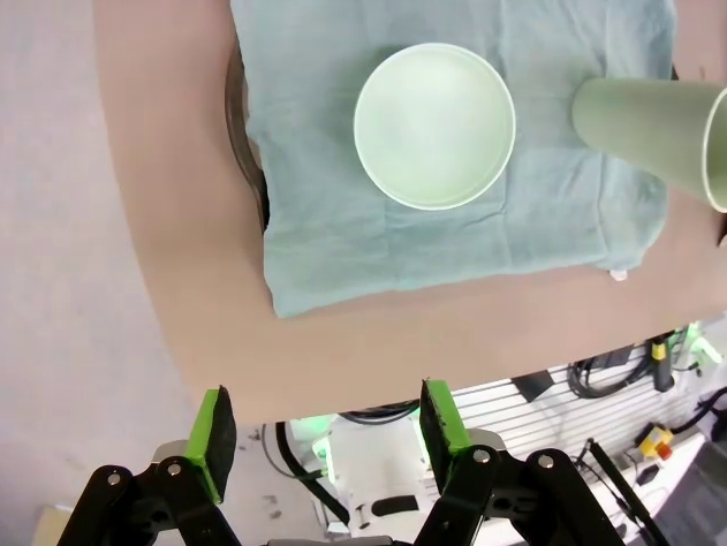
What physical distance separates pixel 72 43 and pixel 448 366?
4.261 feet

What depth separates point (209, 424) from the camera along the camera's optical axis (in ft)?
0.39

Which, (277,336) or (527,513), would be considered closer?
(527,513)

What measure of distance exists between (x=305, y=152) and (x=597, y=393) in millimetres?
726

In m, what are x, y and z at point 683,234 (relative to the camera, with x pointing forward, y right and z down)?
(0.418, 0.405, -0.051)

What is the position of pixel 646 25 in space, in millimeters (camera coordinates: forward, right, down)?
(294, 283, -248)

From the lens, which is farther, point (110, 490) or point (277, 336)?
point (277, 336)

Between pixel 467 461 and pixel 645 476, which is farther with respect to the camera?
pixel 645 476

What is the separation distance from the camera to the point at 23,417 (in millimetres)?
1362

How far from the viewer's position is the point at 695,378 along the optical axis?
73.5 centimetres

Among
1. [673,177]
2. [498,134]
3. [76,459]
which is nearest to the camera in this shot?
[673,177]

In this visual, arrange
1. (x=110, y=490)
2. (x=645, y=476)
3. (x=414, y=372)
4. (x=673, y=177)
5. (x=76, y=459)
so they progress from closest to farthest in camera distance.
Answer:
(x=110, y=490), (x=673, y=177), (x=414, y=372), (x=645, y=476), (x=76, y=459)

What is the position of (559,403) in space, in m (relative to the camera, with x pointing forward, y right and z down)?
(0.714, 0.376, 0.248)

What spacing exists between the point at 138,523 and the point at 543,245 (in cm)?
37.5

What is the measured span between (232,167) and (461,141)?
0.18 metres

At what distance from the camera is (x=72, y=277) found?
117.6 centimetres

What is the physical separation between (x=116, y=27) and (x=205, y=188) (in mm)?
155

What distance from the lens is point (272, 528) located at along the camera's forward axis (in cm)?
201.3

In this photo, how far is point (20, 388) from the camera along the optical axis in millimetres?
1303

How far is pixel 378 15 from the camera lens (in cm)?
27.4

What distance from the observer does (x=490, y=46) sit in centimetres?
29.5

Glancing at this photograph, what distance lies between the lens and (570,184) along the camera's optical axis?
0.36 meters

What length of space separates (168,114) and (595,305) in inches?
18.55
